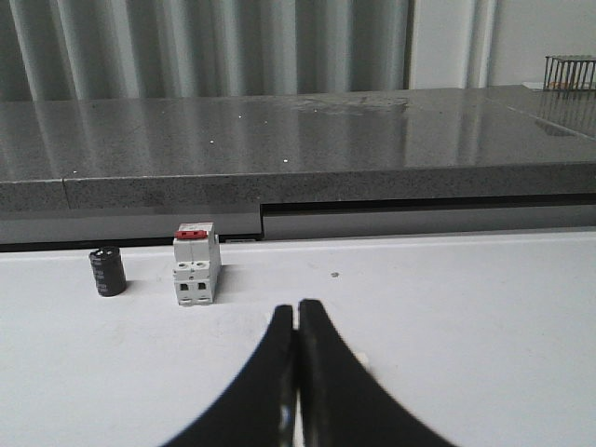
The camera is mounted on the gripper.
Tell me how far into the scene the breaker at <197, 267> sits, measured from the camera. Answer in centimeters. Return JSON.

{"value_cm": 45.4}

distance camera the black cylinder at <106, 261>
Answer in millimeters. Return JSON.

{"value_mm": 470}

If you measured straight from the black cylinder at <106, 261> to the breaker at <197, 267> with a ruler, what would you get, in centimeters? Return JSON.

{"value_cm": 9.7}

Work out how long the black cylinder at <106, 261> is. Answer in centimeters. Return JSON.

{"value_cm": 5.2}

